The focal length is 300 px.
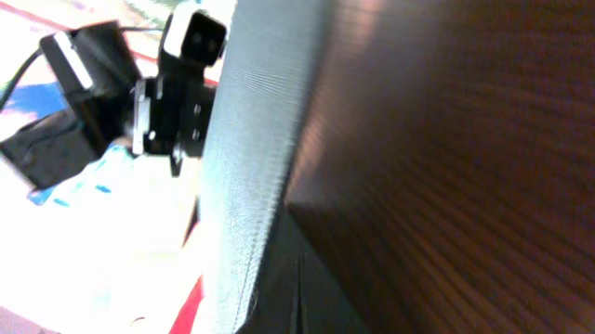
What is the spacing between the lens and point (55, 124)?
28.8 centimetres

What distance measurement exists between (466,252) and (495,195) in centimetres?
2.5

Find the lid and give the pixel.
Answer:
(260,159)

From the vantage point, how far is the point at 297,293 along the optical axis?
0.07 meters

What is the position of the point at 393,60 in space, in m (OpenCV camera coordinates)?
(0.061, -0.065, 0.186)

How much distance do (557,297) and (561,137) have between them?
5.1 centimetres

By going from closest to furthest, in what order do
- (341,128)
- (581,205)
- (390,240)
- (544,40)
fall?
(581,205)
(544,40)
(390,240)
(341,128)

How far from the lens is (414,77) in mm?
166

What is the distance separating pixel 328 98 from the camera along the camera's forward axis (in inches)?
9.71

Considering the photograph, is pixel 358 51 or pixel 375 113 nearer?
pixel 375 113

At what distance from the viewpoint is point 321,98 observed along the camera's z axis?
0.846 feet

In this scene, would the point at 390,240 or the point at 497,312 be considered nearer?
the point at 497,312

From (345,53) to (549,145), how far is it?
169 millimetres

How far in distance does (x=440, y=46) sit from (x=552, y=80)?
0.06m

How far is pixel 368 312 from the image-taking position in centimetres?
15.6

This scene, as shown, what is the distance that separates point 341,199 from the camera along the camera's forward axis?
0.655 ft

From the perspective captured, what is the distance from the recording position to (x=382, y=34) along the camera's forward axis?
0.664ft

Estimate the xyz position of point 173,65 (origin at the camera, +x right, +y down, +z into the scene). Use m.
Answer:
(-0.105, -0.087, 0.259)
